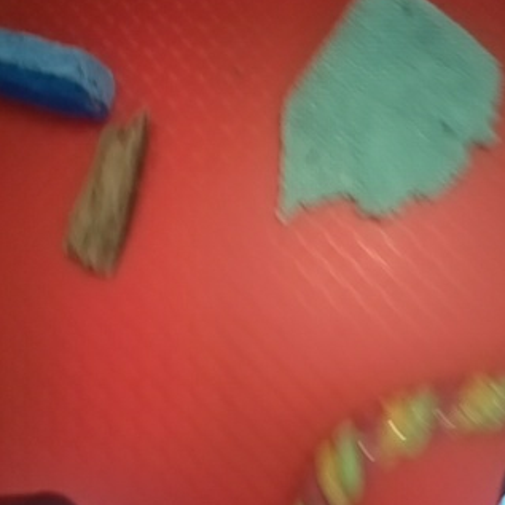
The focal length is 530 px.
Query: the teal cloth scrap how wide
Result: 7.4 centimeters
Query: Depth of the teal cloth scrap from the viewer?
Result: 20.8 centimeters
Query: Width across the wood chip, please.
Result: 1.9 centimeters
